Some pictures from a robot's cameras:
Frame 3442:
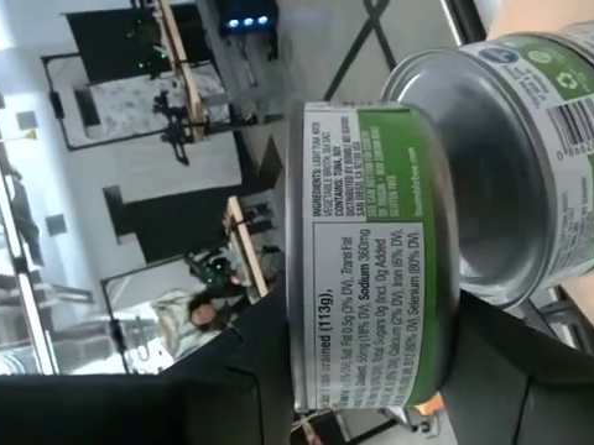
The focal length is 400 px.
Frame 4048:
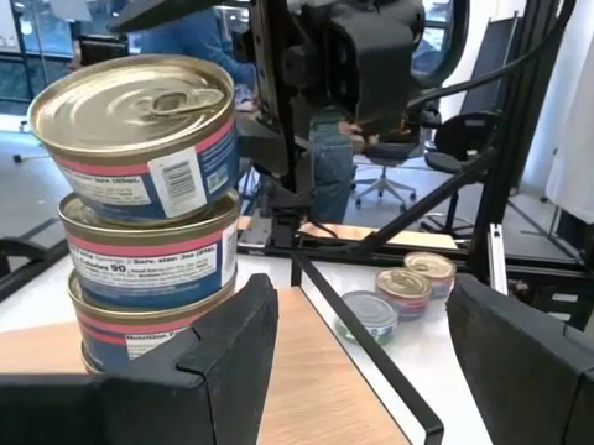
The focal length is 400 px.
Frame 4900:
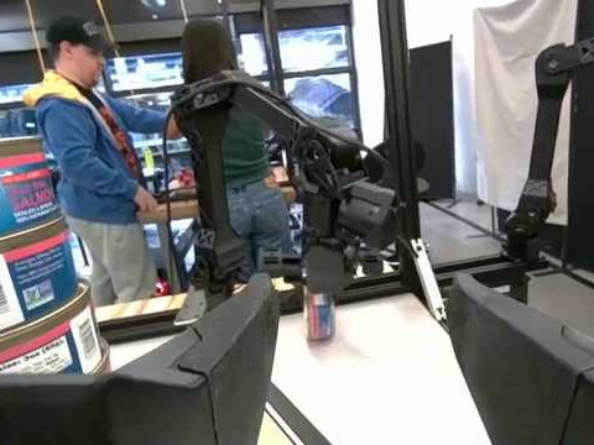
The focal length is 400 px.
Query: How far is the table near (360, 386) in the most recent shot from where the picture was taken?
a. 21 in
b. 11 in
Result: a
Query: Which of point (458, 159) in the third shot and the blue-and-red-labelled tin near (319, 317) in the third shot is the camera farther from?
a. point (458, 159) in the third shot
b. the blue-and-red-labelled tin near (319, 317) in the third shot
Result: a
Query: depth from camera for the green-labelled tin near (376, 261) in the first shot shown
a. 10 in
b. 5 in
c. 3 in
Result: c
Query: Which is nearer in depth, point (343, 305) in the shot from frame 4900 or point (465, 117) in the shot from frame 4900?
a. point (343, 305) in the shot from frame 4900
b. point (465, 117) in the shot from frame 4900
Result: a
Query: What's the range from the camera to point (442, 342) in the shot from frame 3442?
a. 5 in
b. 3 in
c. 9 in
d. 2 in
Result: b
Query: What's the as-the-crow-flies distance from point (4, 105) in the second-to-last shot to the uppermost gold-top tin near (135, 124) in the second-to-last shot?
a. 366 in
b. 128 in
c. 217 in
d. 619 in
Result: c
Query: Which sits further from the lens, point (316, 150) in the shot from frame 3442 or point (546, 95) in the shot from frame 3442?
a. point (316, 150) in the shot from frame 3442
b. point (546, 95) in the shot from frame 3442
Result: b
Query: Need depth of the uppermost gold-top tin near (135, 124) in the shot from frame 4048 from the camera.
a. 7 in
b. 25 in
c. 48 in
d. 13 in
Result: a
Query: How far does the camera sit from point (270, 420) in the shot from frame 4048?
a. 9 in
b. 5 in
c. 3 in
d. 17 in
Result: a
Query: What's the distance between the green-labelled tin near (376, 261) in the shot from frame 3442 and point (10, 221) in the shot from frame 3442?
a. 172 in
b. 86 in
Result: a
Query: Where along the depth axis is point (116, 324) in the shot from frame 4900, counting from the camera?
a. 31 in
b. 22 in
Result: a
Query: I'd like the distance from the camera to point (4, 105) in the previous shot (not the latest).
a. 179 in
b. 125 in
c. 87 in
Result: a
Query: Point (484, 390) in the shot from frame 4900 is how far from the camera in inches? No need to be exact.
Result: 3 in.
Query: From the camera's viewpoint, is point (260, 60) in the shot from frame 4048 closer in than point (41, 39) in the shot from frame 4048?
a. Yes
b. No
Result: a
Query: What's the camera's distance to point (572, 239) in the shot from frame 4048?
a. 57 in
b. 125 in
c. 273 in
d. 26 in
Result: b
